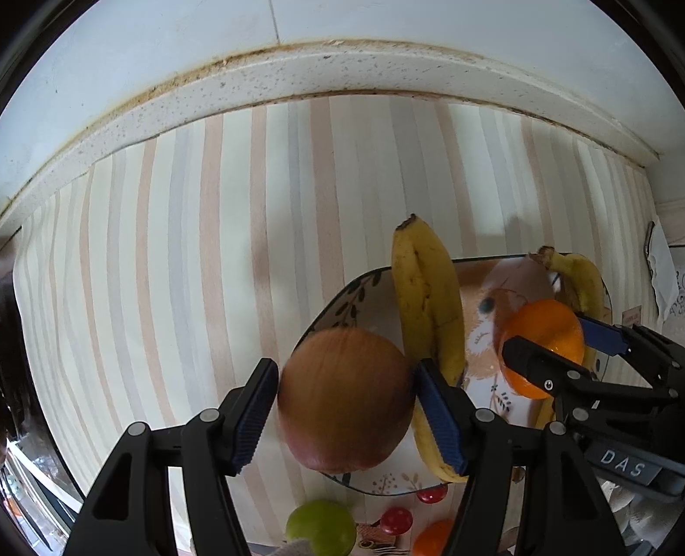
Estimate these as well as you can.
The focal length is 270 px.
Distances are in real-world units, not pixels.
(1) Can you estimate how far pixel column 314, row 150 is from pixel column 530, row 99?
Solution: Around 200 mm.
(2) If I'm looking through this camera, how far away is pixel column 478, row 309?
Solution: Around 162 mm.
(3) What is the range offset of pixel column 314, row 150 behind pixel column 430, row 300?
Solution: Around 60 mm.
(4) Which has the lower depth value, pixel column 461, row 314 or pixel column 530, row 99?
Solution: Pixel column 461, row 314.
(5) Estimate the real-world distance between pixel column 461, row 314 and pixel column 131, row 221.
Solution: Around 239 mm.
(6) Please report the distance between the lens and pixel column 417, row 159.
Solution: Around 170 mm.
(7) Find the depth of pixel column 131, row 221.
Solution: Around 162 mm.
